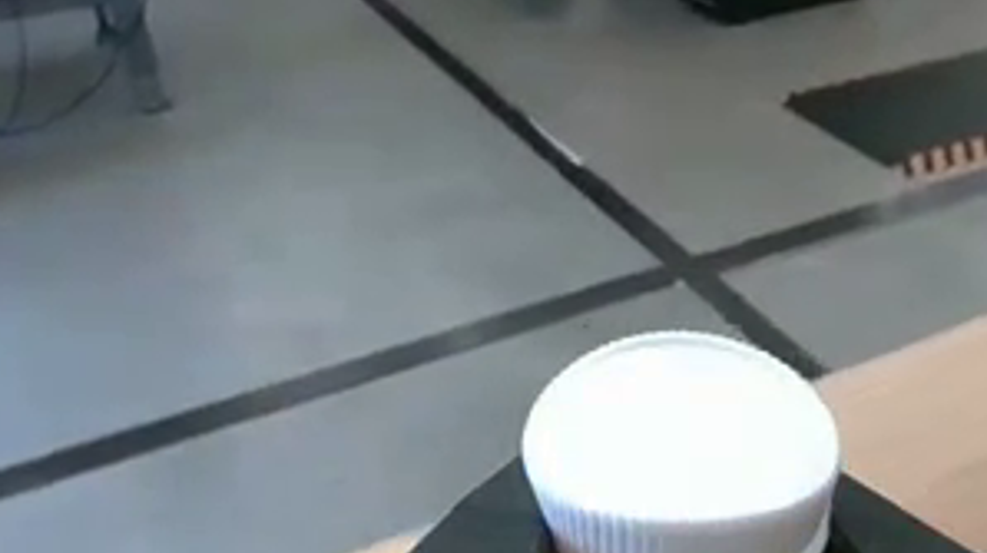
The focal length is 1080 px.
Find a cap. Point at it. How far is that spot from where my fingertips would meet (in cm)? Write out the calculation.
Where the fingertips would meet: at (689, 508), depth ≈ 11.0 cm
Cap: at (683, 442), depth ≈ 9.1 cm
Ahead = object depth - fingertip depth = 9.1 - 11.0 = -1.9 cm
Right of the fingertips ≈ -0.2 cm
Down from the fingertips ≈ -0.9 cm
Straight-line distance = sqrt(ahead^2 + right^2 + down^2) = sqrt((-1.9)^2 + (-0.2)^2 + (-0.9)^2) = 2.1 cm
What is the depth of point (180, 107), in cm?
264.4
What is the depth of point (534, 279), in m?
2.005
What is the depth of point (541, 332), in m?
1.864
